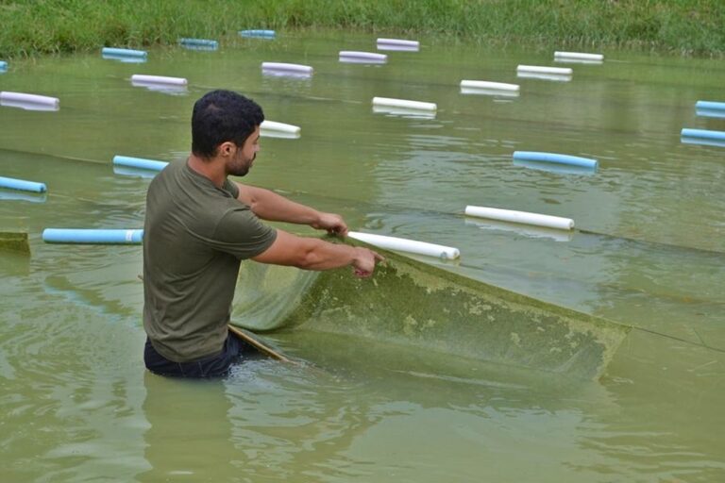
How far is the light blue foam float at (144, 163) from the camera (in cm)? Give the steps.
Opposite edges: (112, 159), (165, 166)
Physical span ≈ 37.9 cm
Span in the image = √((165 - 112)² + (166 - 159)²) = 53 px
Focal length ≈ 1180 px
Distance from the camera = focal length × physical span / span in the image = 1180 × 37.9 / 53 = 843.8 cm
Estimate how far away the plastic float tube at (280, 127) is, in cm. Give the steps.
Opposite edges: (260, 123), (300, 130)
Physical span ≈ 33.6 cm
Span in the image = √((300 - 260)² + (130 - 123)²) = 41 px
Distance from the camera = focal length × physical span / span in the image = 1180 × 33.6 / 41 = 967.0 cm
